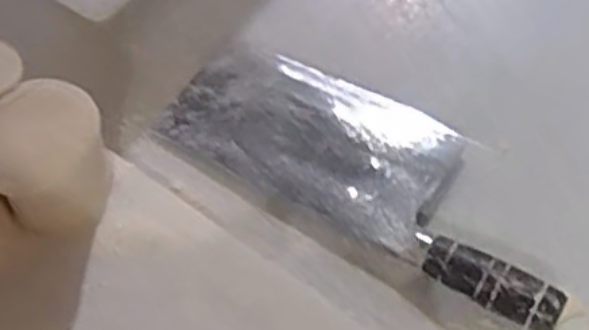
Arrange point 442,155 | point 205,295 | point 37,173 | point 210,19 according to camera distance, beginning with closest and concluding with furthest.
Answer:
point 37,173 → point 205,295 → point 442,155 → point 210,19

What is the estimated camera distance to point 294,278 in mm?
541

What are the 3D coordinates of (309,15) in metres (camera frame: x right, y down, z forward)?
(0.012, -0.117, 0.661)

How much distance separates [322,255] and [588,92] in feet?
0.79

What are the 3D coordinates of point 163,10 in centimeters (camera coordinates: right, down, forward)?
(-10.2, -12.1, 67.1)

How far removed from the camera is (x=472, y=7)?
26.44 inches

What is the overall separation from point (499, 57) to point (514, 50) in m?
0.01

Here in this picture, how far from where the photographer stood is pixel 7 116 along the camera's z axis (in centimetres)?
50.0

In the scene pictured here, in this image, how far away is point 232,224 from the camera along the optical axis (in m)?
0.57

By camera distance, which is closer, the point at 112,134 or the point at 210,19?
the point at 112,134

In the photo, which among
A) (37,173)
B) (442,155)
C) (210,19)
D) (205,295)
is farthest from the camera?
(210,19)

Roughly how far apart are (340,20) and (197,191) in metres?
0.18

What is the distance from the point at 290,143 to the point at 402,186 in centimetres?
8.5

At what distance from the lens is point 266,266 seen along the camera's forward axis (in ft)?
1.80

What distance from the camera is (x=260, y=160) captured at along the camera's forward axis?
0.59 meters

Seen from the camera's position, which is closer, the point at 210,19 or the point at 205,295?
the point at 205,295

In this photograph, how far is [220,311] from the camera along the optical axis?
531 millimetres

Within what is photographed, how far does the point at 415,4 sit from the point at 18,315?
14.77 inches

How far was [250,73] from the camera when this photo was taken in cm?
63.2

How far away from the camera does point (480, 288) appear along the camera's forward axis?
516 mm

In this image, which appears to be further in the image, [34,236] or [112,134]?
[112,134]

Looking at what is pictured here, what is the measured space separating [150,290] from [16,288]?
0.08m

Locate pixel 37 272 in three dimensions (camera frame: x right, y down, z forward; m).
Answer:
(-0.158, 0.066, 0.522)
